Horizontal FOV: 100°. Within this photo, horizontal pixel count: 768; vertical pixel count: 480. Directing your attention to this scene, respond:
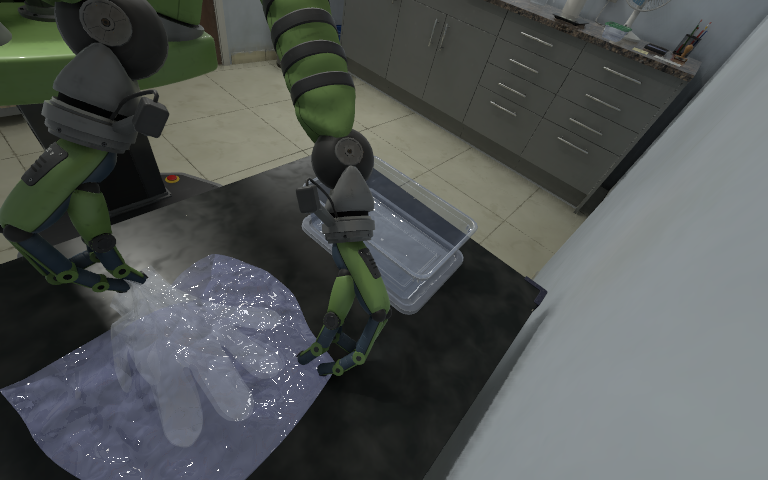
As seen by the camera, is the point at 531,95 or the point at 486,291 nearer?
the point at 486,291

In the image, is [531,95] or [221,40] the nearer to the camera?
[531,95]

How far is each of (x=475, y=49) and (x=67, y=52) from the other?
2164mm

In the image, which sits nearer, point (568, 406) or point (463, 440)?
point (568, 406)

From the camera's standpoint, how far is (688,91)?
6.539ft

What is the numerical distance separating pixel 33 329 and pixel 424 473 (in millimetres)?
471

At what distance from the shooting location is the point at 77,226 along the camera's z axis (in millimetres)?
300

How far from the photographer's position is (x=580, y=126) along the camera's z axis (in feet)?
6.375

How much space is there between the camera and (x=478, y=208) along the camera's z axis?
1.997 meters

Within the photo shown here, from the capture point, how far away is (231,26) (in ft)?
8.111

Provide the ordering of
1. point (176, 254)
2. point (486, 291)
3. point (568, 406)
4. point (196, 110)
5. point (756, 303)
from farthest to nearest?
point (196, 110)
point (486, 291)
point (176, 254)
point (568, 406)
point (756, 303)

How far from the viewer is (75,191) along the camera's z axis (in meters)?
0.288

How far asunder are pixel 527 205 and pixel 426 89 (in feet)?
3.896

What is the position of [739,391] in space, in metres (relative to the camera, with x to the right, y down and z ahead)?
(0.127, 0.054, 0.115)

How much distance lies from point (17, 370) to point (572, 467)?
1.689 ft

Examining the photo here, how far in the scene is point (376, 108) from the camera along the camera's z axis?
8.688 ft

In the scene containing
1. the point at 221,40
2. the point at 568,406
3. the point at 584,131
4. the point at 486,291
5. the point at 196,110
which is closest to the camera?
the point at 568,406

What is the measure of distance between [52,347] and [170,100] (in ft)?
7.411

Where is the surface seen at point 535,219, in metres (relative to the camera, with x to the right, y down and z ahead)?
(0.959, -0.130, 2.044)

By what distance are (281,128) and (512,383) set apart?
2.137 m

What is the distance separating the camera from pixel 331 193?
393 mm

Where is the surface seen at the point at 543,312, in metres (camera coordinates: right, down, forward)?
(0.298, 0.135, 0.603)

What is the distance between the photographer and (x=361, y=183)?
1.223ft
